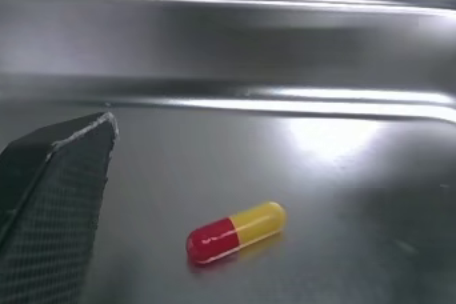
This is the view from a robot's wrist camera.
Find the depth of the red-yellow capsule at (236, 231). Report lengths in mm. 119mm
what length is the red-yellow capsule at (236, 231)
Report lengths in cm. 2.4cm
